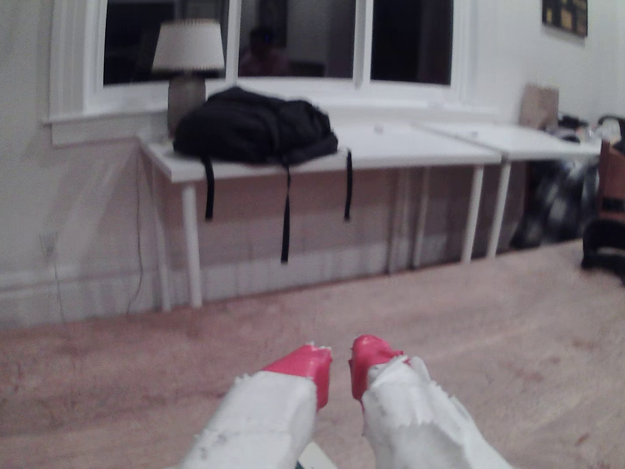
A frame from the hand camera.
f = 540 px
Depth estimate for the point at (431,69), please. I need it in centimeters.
191.3 centimeters
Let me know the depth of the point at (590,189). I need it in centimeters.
188.3 centimeters
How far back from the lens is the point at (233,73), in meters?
1.608 meters
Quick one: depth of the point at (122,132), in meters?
1.468 meters
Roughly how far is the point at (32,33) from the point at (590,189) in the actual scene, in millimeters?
2072 millimeters
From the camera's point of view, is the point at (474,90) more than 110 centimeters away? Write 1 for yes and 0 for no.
1
